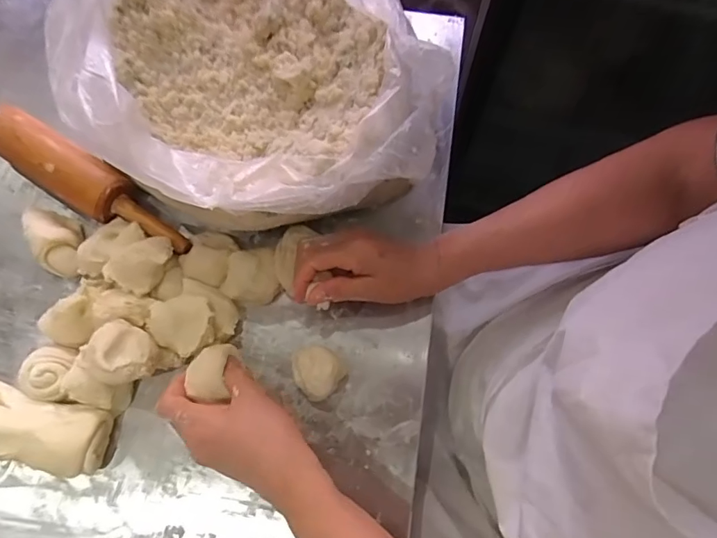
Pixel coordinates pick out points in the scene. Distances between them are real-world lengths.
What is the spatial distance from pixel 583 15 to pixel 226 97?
62.0 cm

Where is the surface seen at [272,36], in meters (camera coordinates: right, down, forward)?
(-0.082, -0.221, 0.458)

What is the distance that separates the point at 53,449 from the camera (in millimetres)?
408

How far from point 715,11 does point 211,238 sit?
732 millimetres

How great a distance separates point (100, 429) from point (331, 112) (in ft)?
1.130

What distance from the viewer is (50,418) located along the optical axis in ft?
1.370

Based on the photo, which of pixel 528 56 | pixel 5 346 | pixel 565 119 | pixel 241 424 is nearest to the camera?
pixel 241 424

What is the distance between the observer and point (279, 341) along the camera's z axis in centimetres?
48.3

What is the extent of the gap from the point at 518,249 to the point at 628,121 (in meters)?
0.668

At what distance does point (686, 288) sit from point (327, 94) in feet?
0.975

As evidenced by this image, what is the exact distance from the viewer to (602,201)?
16.01 inches

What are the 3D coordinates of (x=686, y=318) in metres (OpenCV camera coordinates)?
(0.164, 0.025, 0.241)

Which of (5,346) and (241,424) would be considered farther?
(5,346)

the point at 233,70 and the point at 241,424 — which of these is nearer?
the point at 241,424

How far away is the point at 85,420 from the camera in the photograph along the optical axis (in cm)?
42.3

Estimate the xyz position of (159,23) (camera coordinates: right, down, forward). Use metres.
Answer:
(-0.189, -0.233, 0.456)

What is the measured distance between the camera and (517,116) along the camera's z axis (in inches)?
37.68

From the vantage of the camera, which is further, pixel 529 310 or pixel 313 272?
pixel 529 310

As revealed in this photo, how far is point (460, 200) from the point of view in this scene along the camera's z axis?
1148mm

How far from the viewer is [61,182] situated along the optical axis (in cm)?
47.8

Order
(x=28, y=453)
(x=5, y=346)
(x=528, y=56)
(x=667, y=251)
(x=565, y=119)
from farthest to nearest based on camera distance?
(x=565, y=119) → (x=528, y=56) → (x=5, y=346) → (x=28, y=453) → (x=667, y=251)

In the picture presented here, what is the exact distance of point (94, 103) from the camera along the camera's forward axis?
1.130ft

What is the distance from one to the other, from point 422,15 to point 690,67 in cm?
51.7
